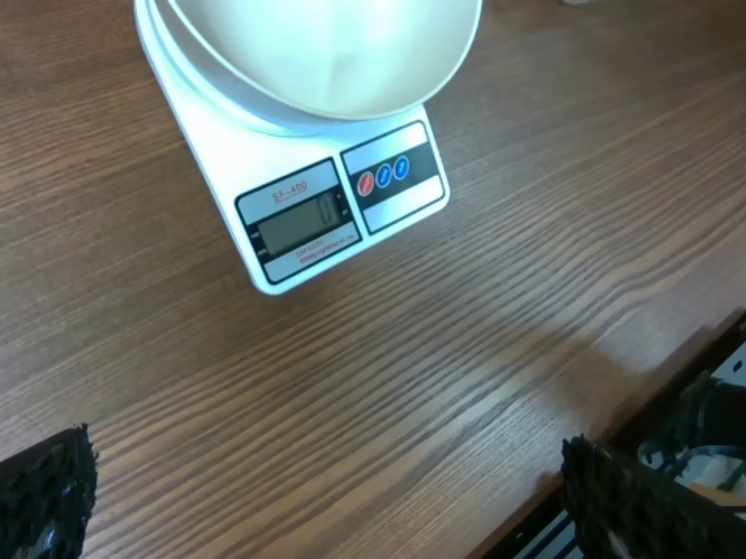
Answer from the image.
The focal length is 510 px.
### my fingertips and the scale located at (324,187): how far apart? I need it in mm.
227

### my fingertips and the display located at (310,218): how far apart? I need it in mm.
219

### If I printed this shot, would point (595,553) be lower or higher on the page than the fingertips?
lower

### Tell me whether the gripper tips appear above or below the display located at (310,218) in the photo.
below

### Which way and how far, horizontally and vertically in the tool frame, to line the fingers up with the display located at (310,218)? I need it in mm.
left by 18; down by 27

